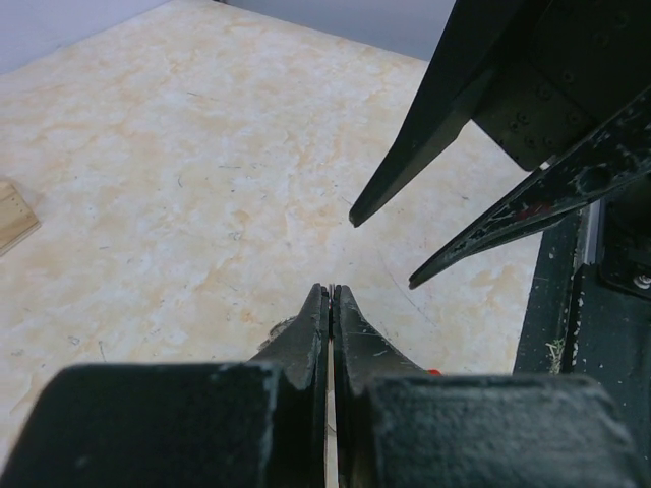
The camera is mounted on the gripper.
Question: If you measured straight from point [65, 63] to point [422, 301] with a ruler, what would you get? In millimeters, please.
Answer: 588 millimeters.

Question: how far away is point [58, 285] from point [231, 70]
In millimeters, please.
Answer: 385 millimeters.

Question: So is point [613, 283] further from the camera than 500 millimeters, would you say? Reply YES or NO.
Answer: NO.

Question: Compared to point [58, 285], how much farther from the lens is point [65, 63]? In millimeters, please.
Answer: 226 millimeters.

